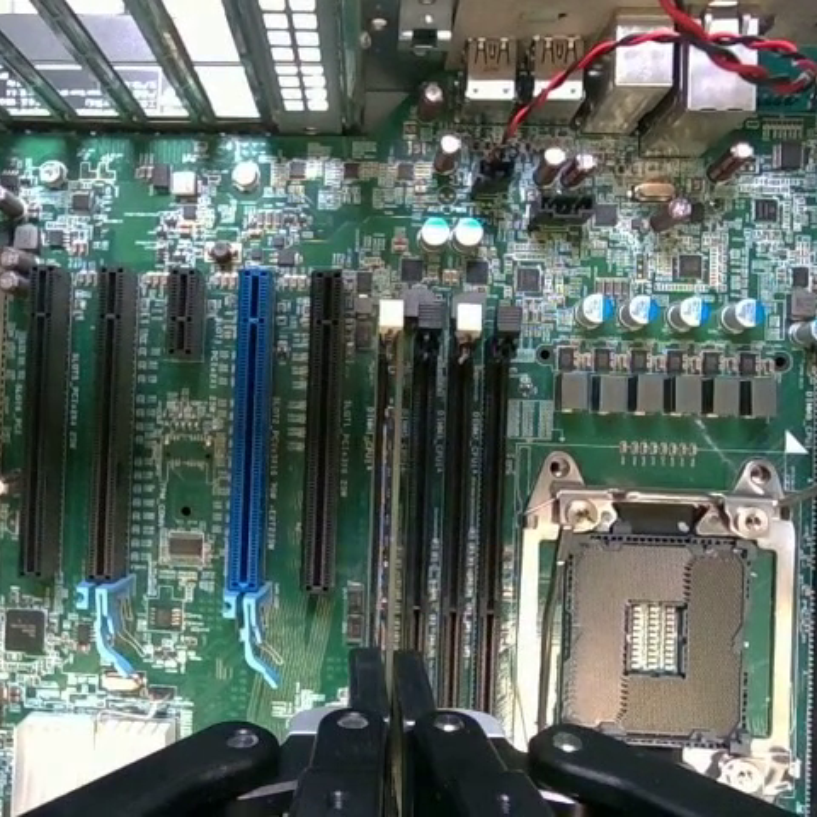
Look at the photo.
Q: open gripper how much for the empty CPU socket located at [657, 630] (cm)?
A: 4.8 centimeters
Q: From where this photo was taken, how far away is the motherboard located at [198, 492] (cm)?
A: 19.8 centimeters
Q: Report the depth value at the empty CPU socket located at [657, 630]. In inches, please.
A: 7.4 inches
